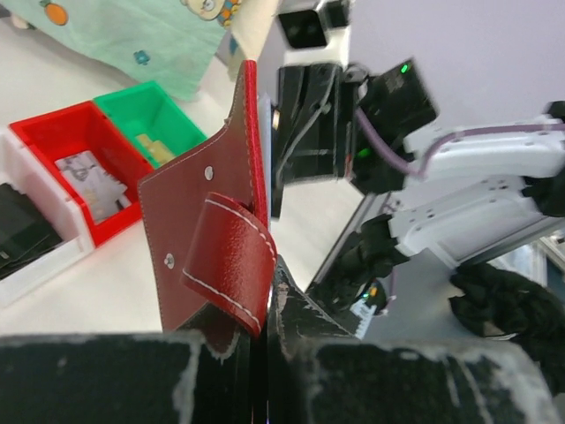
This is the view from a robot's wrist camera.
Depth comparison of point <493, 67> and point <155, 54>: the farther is point <493, 67>.
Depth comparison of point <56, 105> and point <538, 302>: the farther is point <538, 302>.
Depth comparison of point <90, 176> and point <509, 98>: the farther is point <509, 98>.
